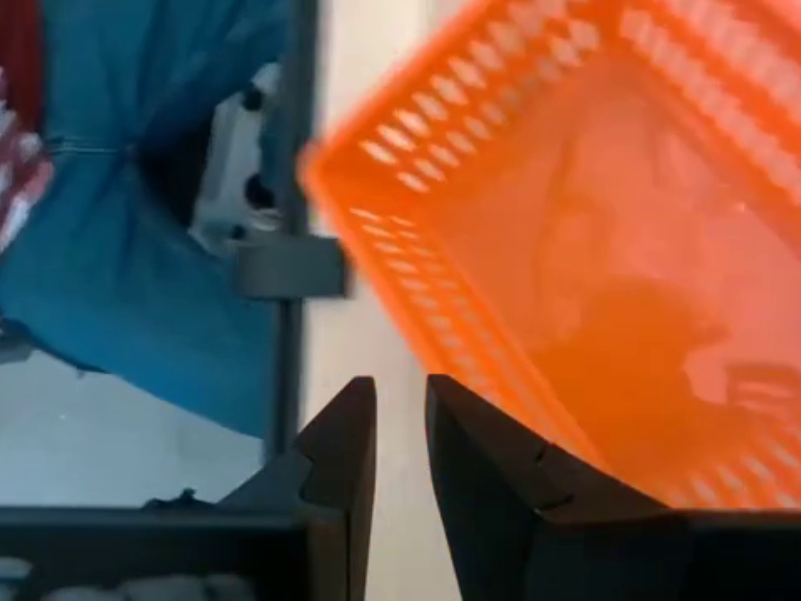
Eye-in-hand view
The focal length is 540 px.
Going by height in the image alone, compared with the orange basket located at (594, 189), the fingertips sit lower.
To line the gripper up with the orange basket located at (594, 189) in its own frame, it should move 0.073 m to the right and 0.028 m up.
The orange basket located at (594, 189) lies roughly 0.117 m from the fingertips.
